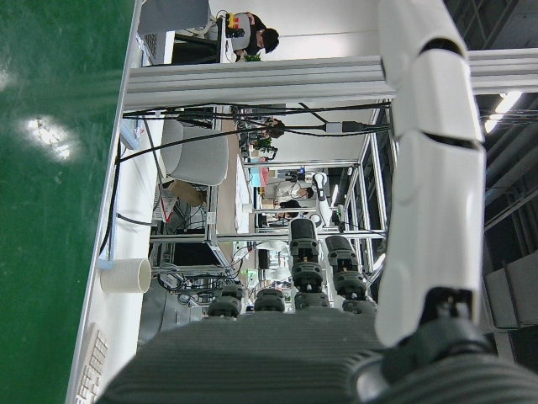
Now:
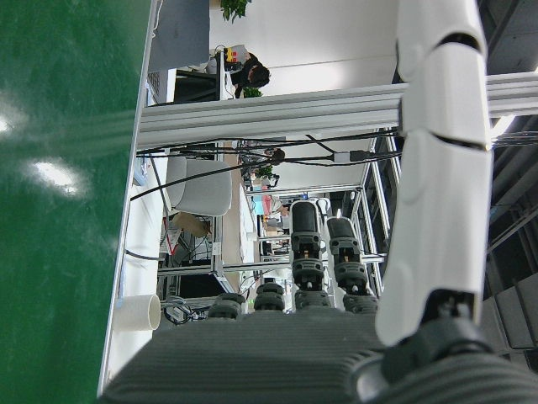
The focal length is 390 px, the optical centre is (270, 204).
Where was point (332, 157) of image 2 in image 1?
[324, 127]
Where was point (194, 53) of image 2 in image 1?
[193, 17]
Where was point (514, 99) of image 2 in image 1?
[512, 76]
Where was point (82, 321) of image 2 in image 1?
[61, 272]
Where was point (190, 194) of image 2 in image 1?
[186, 161]
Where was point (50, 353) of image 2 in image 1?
[27, 301]
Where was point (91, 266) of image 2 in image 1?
[71, 220]
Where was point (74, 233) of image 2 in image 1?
[53, 186]
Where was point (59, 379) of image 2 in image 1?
[36, 326]
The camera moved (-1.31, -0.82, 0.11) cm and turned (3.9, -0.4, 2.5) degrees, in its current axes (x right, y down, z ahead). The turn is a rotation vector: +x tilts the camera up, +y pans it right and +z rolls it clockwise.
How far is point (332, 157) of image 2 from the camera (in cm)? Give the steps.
Same point in image 1: (324, 127)
Lens distortion: small
Without the rotation = (324, 127) rotated by (-3.9, 0.4, -2.5) degrees = (323, 152)
Parallax in x = 323 - 332 = -9 px, too small to triangulate
Depth ≈ 59.8 cm
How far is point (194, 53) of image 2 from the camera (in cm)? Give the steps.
Same point in image 1: (193, 17)
Lens distortion: small
Without the rotation = (193, 17) rotated by (-3.9, 0.4, -2.5) degrees = (191, 52)
Parallax in x = 191 - 194 = -3 px, too small to triangulate
Depth ≈ 122.3 cm
